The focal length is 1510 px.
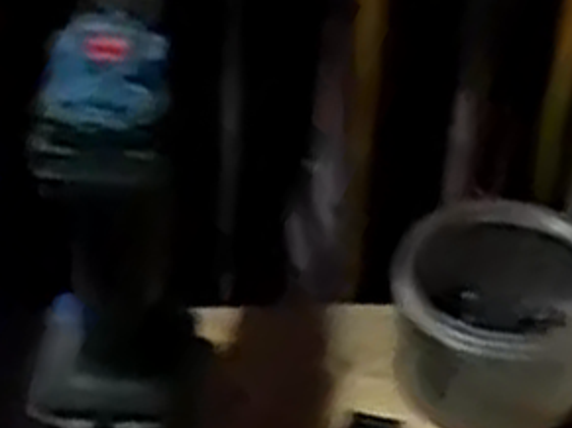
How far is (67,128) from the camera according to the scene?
63.5cm

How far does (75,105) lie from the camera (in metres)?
0.633

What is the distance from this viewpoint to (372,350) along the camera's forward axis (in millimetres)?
852

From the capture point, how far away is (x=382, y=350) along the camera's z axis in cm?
84.6

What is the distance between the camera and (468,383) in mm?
790

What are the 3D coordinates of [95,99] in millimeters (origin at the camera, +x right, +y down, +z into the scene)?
(-76, -47, 634)

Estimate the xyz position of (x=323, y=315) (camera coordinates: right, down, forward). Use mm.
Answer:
(21, 57, 862)

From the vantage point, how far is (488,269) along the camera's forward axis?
2.828 ft

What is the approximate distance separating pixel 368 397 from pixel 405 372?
0.092 ft

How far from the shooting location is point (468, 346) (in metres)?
0.759

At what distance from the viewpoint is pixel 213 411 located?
0.780 metres

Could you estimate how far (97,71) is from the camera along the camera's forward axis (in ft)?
2.123

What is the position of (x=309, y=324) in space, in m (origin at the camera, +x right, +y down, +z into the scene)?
(0.014, 0.063, 0.856)
